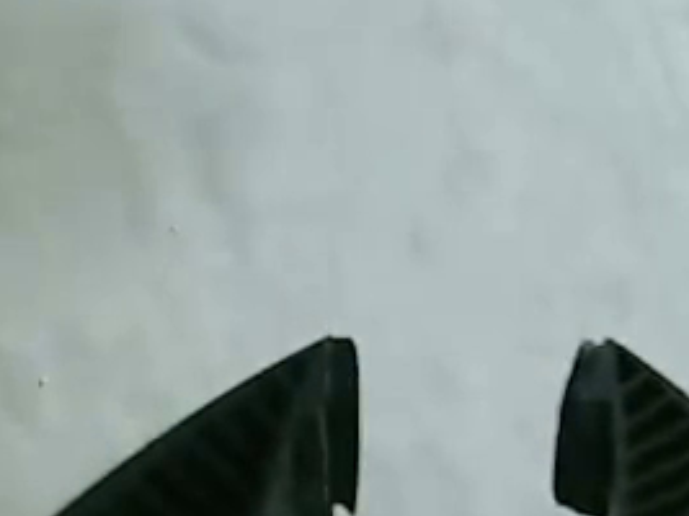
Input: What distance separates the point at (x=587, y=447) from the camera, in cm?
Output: 12.0 cm
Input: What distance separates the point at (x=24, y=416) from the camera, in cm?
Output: 26.2 cm
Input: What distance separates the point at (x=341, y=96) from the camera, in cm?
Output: 23.2 cm
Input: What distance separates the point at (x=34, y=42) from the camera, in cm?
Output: 23.7 cm
